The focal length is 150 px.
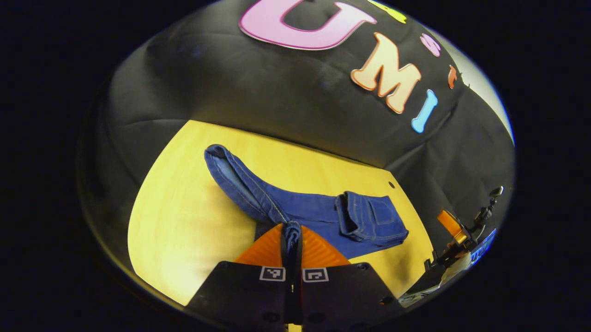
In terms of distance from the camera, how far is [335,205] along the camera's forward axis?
367mm

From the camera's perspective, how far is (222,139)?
40.7 cm

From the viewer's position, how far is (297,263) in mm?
79

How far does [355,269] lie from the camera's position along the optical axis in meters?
0.06

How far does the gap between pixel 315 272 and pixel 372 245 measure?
358mm

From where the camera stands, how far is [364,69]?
0.31 metres

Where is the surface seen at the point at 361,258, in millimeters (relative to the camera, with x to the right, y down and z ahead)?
(165, 256, 277)

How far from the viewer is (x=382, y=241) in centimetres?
31.8

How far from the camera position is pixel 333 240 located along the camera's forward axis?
288 mm

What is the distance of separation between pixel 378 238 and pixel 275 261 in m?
0.37

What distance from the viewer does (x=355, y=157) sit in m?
0.65

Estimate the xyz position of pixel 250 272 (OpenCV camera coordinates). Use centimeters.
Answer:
(-2.5, 6.6, 6.0)

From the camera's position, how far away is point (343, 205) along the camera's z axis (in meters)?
0.37

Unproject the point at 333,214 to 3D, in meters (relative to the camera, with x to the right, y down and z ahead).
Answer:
(0.094, 0.129, 0.343)
